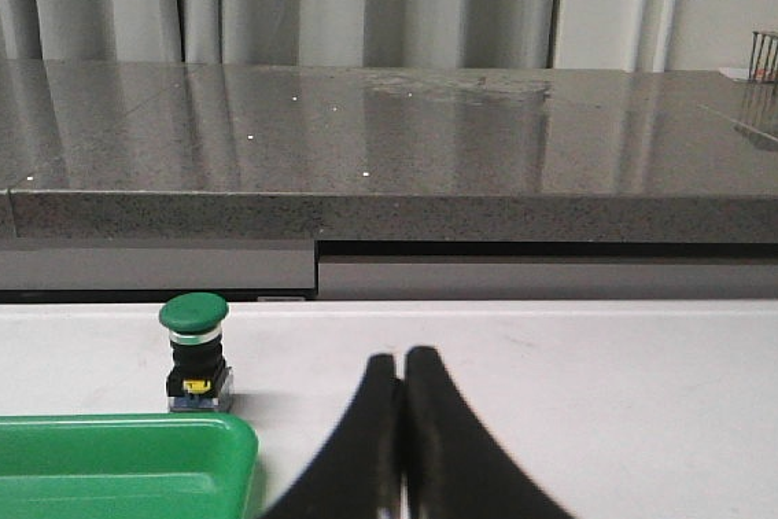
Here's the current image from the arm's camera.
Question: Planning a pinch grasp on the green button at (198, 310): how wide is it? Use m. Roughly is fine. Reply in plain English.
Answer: Measured across, the green button at (198, 310) comes to 0.04 m.

